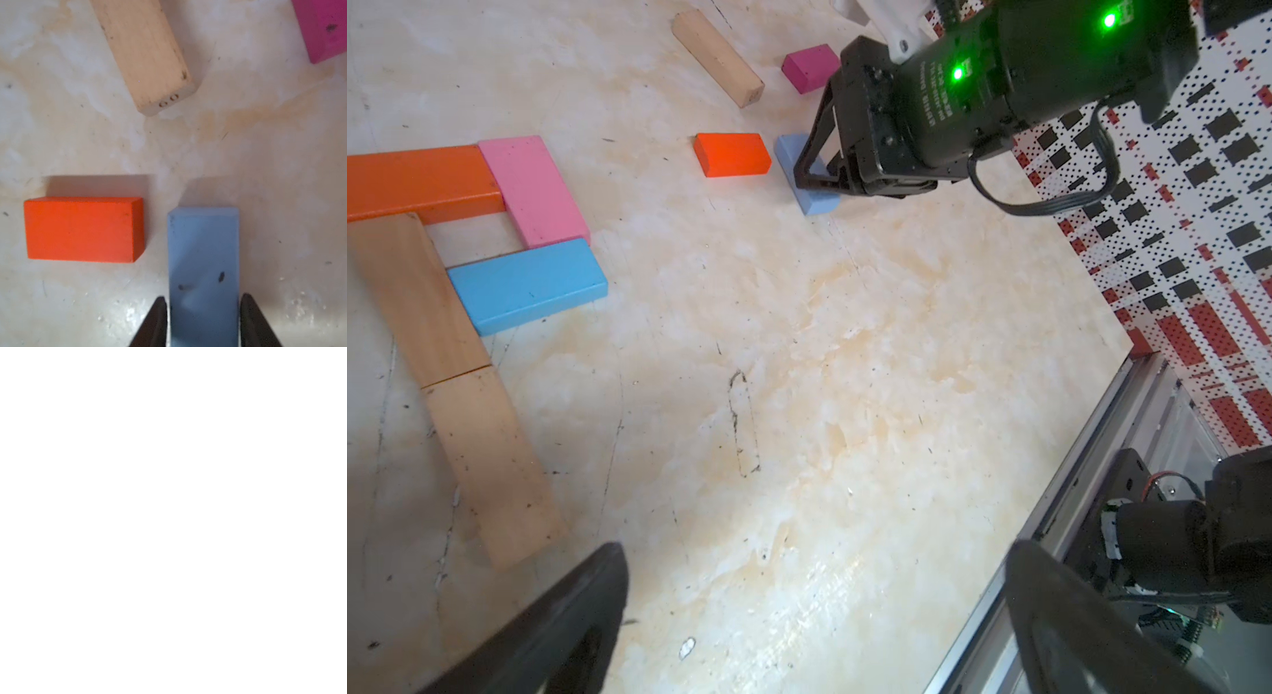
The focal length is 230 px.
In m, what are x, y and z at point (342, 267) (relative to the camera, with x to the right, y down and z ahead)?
(0.074, 0.039, 0.092)

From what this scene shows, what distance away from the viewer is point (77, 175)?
0.384 feet

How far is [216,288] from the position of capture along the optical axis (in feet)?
0.284

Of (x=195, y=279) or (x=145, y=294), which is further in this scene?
(x=145, y=294)

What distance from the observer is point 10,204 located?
0.126 m

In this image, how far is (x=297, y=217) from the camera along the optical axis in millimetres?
96

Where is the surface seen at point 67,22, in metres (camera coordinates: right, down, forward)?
(-0.048, -0.064, 0.114)

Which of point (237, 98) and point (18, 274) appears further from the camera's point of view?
point (18, 274)

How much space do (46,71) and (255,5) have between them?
9.9 cm

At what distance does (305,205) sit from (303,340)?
0.059 m

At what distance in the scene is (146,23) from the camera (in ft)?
0.300

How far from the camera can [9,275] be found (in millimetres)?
129

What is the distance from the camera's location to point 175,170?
0.106 meters

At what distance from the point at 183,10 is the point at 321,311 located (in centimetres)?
13.8

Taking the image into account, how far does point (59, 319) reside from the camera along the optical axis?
12.4cm

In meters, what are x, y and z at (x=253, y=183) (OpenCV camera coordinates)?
(0.036, 0.004, 0.099)

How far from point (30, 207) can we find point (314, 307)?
5.26 inches

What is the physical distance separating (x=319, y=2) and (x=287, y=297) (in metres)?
0.110

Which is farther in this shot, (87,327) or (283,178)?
(87,327)

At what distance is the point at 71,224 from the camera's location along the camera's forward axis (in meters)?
0.105

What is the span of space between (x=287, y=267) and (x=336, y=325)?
3.3cm
